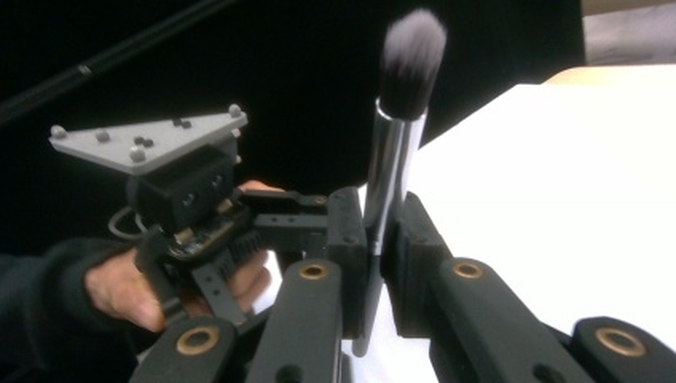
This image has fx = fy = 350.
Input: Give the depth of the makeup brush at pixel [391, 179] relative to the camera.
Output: 7.6 centimetres
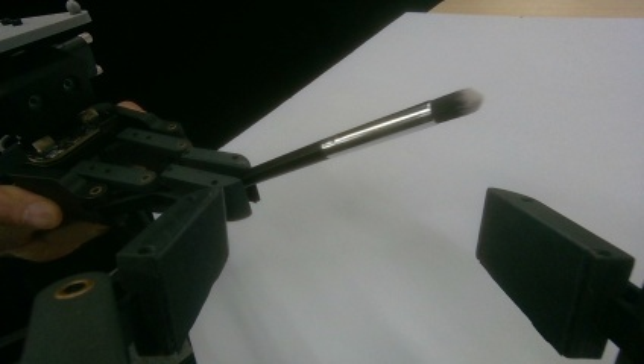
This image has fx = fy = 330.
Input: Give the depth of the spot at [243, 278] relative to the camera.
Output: 28.8 centimetres
